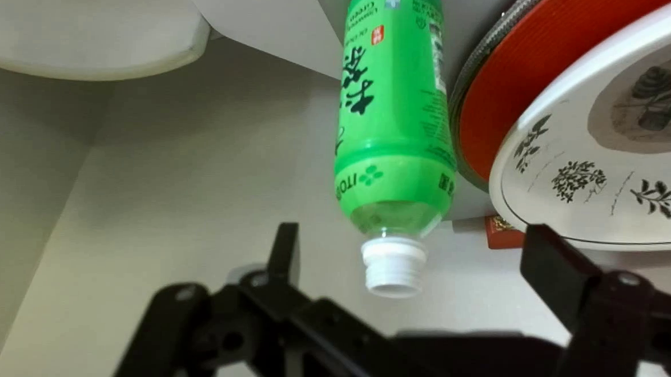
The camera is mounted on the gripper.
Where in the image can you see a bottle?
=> 393,98
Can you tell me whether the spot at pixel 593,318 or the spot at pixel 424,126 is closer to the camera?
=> The spot at pixel 593,318.
